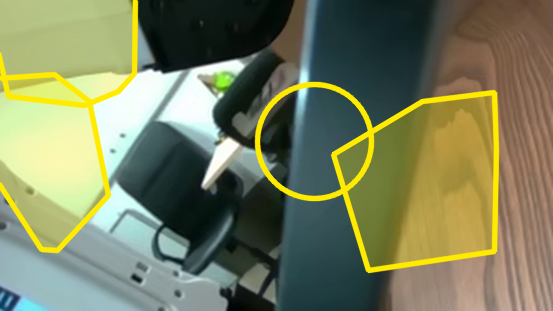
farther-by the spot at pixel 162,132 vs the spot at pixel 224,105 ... 1.0m
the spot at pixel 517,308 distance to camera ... 0.4m
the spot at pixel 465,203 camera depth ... 0.5m
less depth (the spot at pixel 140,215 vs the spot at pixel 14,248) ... the spot at pixel 14,248
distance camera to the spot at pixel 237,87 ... 1.7m
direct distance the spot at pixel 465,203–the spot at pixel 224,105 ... 1.4m
